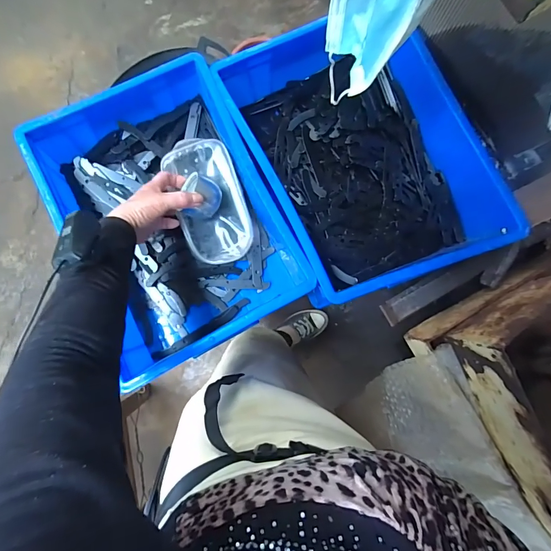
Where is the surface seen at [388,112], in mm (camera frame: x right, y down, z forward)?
(186, -272, 582)

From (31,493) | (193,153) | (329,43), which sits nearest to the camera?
(31,493)

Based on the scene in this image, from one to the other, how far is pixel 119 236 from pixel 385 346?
1.031 metres

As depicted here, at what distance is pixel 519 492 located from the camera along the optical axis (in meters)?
0.508

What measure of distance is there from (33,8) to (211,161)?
4.668ft

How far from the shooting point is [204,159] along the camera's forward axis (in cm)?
53.9

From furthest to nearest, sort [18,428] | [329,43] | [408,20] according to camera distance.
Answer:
[329,43] > [408,20] > [18,428]

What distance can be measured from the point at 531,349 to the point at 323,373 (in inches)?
31.41

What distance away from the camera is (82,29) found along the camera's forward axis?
1268 millimetres

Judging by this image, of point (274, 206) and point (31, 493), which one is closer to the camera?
point (31, 493)

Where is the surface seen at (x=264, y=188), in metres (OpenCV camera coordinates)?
(-0.017, -0.123, 0.487)

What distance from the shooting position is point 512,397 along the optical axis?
1.373 ft

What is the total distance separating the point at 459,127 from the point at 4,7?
5.778ft

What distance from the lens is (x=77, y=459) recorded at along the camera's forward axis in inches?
7.07

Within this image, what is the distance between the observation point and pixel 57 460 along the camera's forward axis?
0.175 metres

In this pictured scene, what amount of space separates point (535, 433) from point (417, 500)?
0.886 feet

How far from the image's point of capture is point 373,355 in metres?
1.247

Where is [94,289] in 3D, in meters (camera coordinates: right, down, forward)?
(-0.181, 0.014, 0.339)

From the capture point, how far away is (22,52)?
49.22 inches

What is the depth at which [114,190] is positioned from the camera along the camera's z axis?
0.554 m

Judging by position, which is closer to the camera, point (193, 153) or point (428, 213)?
point (193, 153)

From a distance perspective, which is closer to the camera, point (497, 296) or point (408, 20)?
point (408, 20)

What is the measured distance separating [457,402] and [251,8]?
1.480 m
